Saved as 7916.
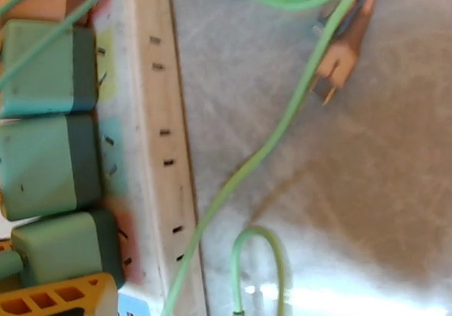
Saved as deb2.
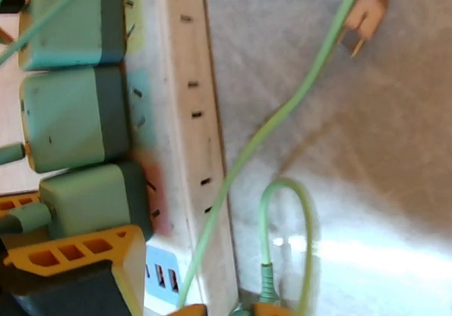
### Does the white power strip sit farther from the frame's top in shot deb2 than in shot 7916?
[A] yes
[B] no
[B]

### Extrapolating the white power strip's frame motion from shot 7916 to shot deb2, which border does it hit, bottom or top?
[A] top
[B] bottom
[A]

